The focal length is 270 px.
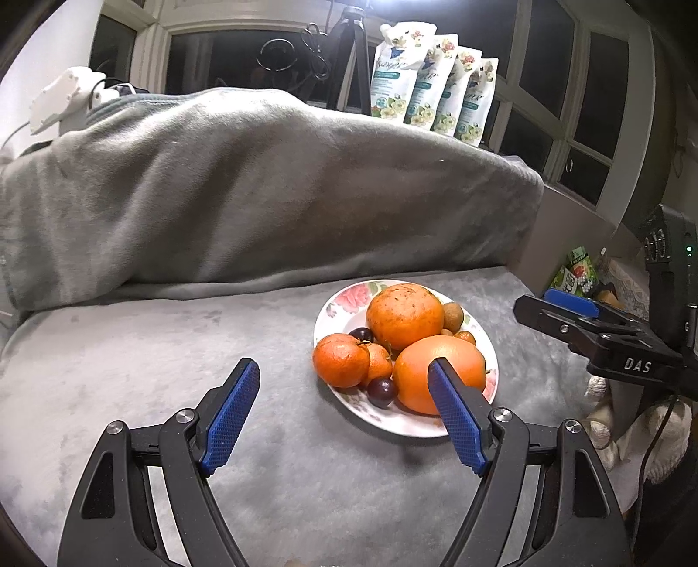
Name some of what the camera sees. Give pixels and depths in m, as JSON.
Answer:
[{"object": "grey-covered backrest", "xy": [261, 183], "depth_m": 0.232}, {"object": "smaller tangerine", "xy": [340, 360], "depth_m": 0.172}, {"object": "flowered white plate", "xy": [335, 305], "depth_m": 0.258}]

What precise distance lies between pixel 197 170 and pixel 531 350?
431 mm

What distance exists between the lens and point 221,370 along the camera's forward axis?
208 mm

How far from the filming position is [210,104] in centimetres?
18.0

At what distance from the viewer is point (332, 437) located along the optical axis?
183 millimetres

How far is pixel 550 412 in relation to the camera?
20.5 cm

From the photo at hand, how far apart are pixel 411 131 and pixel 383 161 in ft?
0.168

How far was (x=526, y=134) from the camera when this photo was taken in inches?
45.36

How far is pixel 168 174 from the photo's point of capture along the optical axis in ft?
0.598

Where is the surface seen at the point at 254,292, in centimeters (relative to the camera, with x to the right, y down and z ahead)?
(-10.3, 0.3, 29.9)

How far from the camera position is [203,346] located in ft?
0.729

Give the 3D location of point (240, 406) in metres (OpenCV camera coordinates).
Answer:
(-0.041, 0.046, 0.093)

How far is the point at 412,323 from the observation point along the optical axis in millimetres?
218

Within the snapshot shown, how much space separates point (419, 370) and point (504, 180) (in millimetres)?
328

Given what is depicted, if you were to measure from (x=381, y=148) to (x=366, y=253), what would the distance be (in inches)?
5.36

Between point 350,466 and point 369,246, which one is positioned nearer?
point 350,466

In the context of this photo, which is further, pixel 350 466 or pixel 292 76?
pixel 292 76
